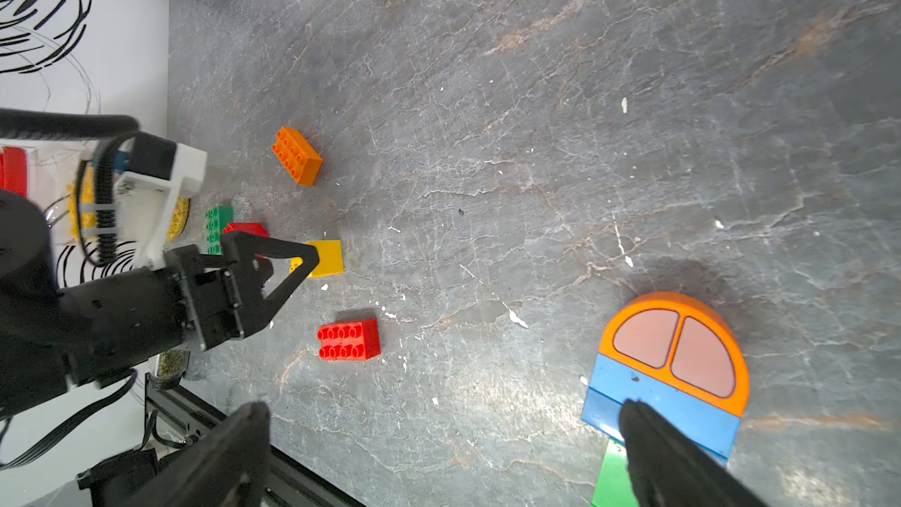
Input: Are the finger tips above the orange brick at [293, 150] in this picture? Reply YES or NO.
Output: NO.
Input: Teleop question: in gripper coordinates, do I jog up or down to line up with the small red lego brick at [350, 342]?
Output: It's down in the gripper's frame.
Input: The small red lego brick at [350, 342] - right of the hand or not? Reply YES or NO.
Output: NO
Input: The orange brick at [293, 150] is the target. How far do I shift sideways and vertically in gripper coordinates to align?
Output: Shift 16.9cm to the left and 2.8cm down.
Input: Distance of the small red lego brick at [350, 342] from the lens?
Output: Its depth is about 33.6cm.
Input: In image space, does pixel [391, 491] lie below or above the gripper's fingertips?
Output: Pixel [391, 491] appears below the gripper's fingertips in the picture.
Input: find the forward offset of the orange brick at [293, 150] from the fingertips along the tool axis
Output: Roughly 31.6cm.
